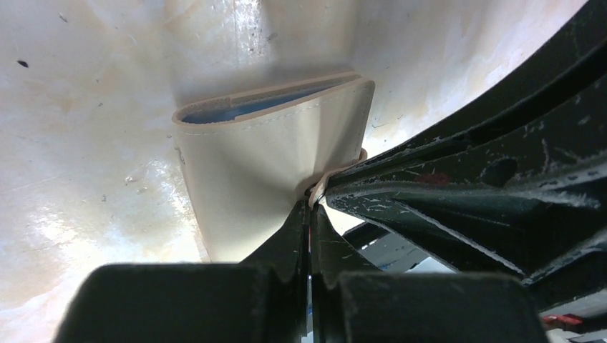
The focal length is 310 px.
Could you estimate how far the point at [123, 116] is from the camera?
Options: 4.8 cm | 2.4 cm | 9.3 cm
9.3 cm
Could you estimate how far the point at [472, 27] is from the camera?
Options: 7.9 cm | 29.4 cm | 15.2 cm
15.2 cm
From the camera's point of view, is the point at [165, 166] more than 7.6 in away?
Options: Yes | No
No
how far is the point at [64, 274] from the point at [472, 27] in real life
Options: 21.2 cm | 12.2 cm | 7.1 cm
21.2 cm
